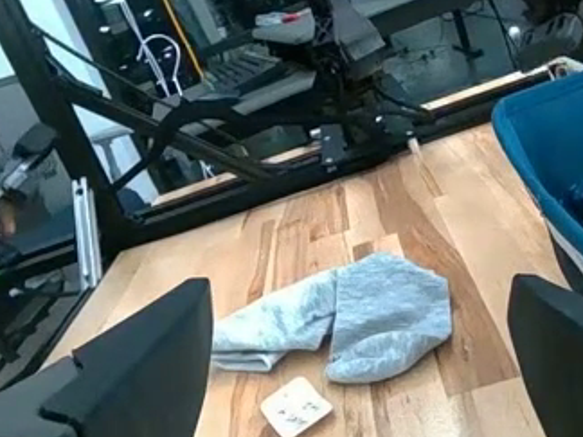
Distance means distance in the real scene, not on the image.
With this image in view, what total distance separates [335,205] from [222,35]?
309.7cm

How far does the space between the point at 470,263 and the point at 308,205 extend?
0.907ft

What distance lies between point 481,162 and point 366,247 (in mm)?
182

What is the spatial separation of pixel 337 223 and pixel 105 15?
315.7 centimetres

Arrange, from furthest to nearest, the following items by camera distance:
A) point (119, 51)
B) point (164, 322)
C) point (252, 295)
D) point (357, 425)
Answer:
point (119, 51) > point (252, 295) > point (357, 425) > point (164, 322)

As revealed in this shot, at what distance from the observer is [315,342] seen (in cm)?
41.1

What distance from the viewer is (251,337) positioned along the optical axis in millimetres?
417

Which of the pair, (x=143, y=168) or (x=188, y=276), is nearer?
(x=188, y=276)

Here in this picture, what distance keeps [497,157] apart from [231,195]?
344 millimetres

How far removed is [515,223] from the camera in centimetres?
48.0

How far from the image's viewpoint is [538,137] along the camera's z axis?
357mm

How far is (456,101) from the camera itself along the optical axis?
0.796m

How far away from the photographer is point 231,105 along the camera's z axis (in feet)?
3.773

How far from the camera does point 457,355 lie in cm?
36.3

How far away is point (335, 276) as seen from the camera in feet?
1.466

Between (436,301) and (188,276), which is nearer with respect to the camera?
(436,301)

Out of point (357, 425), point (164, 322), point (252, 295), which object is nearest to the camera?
point (164, 322)

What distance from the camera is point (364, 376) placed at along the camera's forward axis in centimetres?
37.1

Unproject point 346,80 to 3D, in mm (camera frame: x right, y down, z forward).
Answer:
(69, -171, 714)

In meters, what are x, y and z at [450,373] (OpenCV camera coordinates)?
(0.097, 0.094, 0.351)

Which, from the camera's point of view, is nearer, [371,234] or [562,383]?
[562,383]

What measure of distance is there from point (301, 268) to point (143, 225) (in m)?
0.321

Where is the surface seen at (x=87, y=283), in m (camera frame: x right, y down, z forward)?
(-0.248, 0.079, 0.724)
